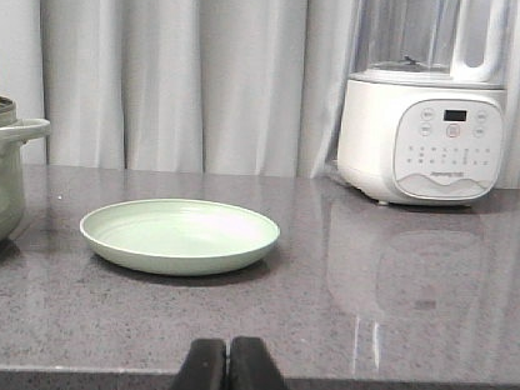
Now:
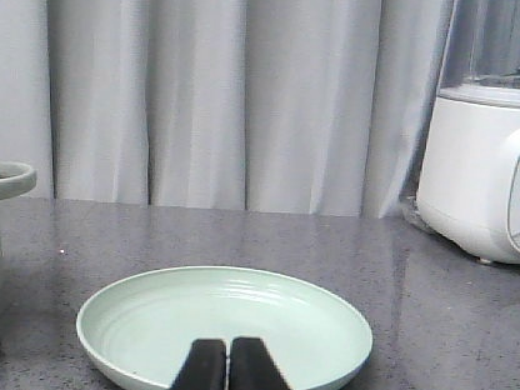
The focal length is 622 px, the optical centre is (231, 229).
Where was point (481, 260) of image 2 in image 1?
[380, 202]
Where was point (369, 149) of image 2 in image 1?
[301, 122]
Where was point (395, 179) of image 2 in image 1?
[322, 146]
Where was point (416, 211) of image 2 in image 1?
[337, 171]
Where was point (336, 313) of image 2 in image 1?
[259, 224]
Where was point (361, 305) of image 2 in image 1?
[282, 227]
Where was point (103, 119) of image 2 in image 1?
[86, 99]
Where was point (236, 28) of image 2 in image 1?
[192, 25]
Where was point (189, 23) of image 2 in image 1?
[154, 21]
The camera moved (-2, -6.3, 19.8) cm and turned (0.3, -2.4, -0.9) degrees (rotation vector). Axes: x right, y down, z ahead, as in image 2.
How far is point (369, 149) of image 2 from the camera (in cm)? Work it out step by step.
Match in image 1: (301, 122)
Lens distortion: small
With the camera's turn undone = (301, 122) rotated by (-0.3, 2.4, 0.9) degrees = (329, 126)
Parallax in x = 329 − 369 = -40 px
Pixels from centre = 329 − 231 = 98 px
Depth = (focal length × move right − pixels from centre × move ahead) / parallax = (622 × (-2) − 98 × 19.8) / (-40) = (-1244 − 1940.4) / (-40) = -3184.4 / (-40) = 79.6 cm
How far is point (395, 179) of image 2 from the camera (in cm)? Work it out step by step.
Match in image 1: (322, 146)
Lens distortion: small
With the camera's turn undone = (322, 146) rotated by (-0.3, 2.4, 0.9) degrees = (350, 150)
Parallax in x = 350 − 395 = -45 px
Pixels from centre = 350 − 231 = 119 px
Depth = (focal length × move right − pixels from centre × move ahead) / parallax = (622 × (-2) − 119 × 19.8) / (-45) = (-1244 − 2356.2) / (-45) = -3600.2 / (-45) = 80.0 cm
